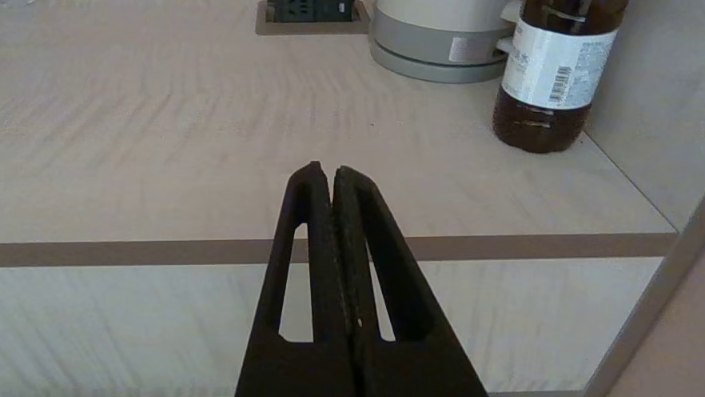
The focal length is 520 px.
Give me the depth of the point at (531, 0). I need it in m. 0.345 meters
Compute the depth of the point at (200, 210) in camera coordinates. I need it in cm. 32.1 centimeters
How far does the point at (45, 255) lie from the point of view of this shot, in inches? 11.3 inches
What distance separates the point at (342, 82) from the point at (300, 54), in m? 0.081 meters
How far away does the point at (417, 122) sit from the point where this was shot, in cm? 42.5 centimeters
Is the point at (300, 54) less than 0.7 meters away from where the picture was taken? yes
